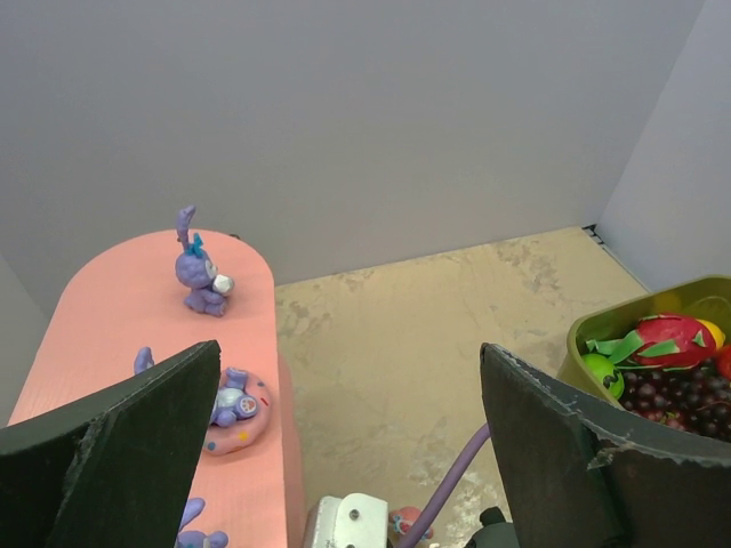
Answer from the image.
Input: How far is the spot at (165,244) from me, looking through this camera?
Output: It's roughly 43.4cm from the lens.
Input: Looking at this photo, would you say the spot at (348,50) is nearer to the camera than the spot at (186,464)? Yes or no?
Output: no
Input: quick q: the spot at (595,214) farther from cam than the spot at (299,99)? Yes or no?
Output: yes
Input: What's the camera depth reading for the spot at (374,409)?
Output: The depth is 71.6cm.
